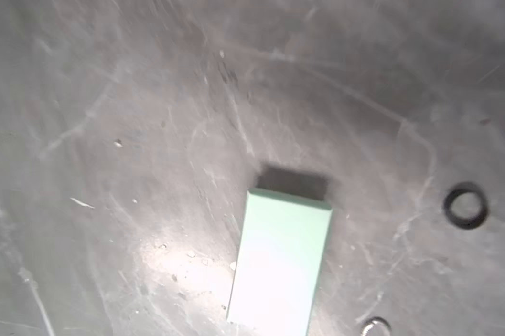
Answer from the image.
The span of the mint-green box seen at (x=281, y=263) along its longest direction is 3.3 in.
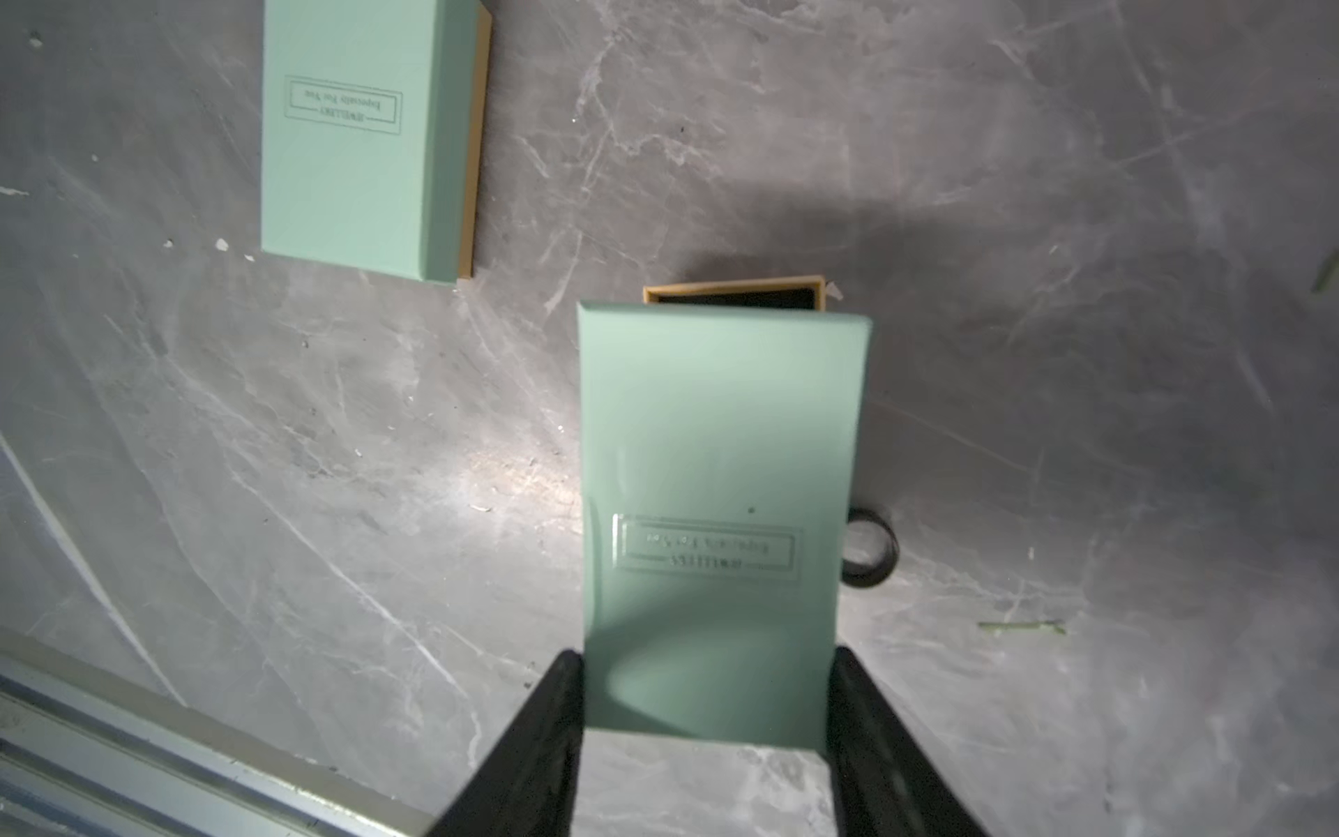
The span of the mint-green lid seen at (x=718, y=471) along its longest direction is 3.0 in.
